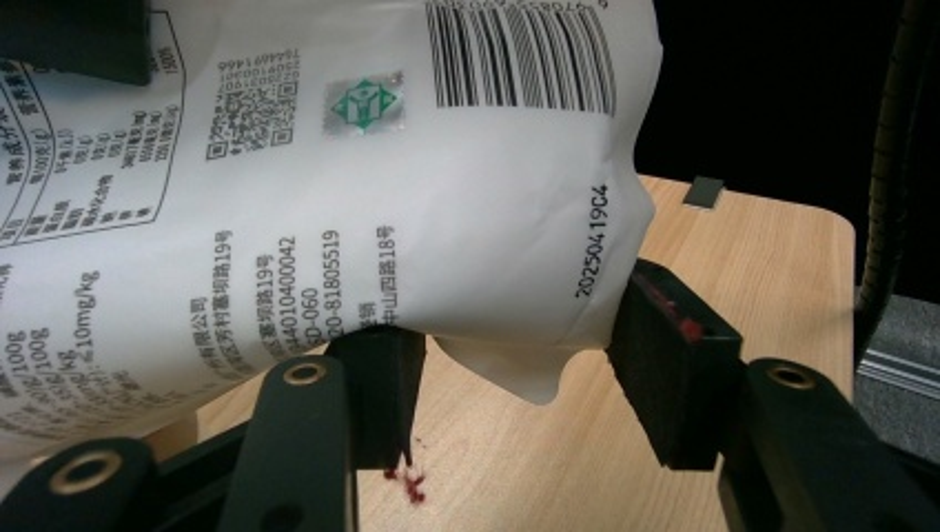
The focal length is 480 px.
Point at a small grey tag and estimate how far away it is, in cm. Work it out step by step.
Position in the image: (364, 105)
Endpoints: (324, 108), (401, 101)
Span in the image = sqrt((401 - 324)**2 + (108 - 101)**2) = 77 px
True span ~ 1.2 cm
Depth = focal length * true span / span in the image = 480 * 1.2 / 77 = 7.5 cm
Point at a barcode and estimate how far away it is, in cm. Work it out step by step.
Position in the image: (519, 56)
Endpoints: (433, 52), (610, 61)
Span in the image = sqrt((610 - 433)**2 + (61 - 52)**2) = 177 px
True span ~ 2.8 cm
Depth = focal length * true span / span in the image = 480 * 2.8 / 177 = 7.6 cm
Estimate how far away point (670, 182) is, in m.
0.370
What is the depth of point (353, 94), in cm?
7.3
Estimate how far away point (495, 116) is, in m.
0.072
